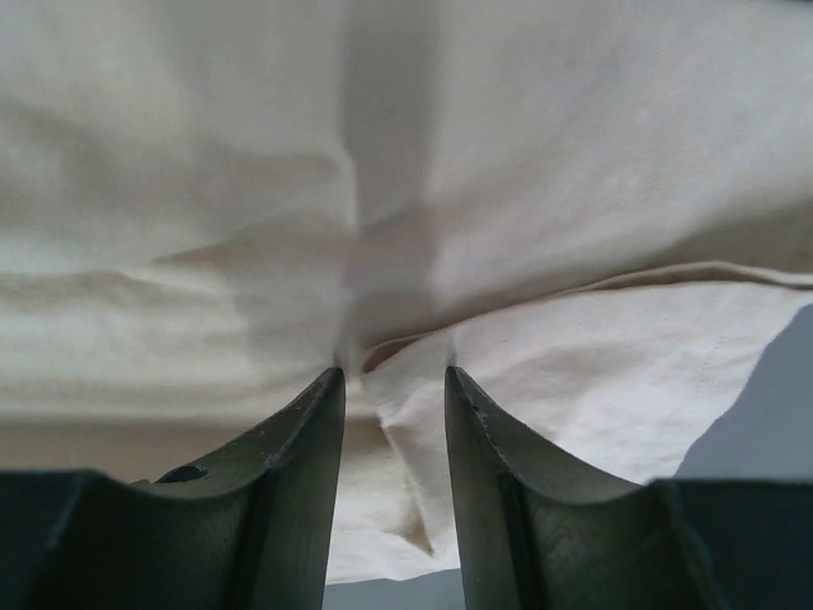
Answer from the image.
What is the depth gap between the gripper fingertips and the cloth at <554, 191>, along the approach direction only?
0.021 m
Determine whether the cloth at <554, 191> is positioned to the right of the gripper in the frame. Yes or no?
Yes
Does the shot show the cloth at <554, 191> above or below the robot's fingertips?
Above
